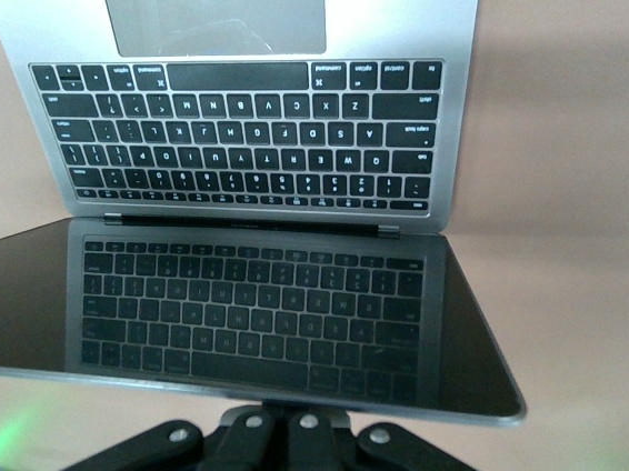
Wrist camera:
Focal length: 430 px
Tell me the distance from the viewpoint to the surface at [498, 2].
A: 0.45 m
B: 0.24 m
B
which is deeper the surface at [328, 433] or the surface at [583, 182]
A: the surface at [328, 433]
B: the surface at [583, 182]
B
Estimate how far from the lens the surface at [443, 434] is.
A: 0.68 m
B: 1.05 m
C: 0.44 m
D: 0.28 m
C
